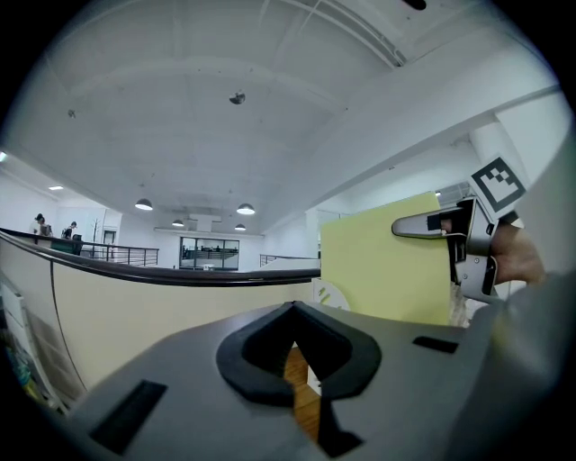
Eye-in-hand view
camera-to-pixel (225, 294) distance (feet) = 1.2
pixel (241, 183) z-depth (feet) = 14.1
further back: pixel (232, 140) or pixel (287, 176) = pixel (287, 176)
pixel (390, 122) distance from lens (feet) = 3.7
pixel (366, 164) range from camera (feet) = 4.9
